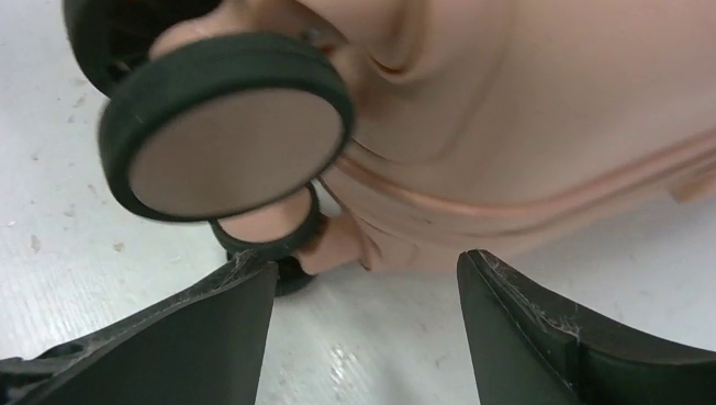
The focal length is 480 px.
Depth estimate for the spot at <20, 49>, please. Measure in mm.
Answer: 323 mm
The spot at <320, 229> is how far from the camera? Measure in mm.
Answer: 238 mm
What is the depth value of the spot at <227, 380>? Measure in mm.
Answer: 105 mm
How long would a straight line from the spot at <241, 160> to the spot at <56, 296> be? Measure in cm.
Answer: 21.3 cm
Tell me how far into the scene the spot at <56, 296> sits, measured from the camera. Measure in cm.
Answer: 25.8 cm
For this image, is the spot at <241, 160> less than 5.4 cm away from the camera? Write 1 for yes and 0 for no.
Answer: 0
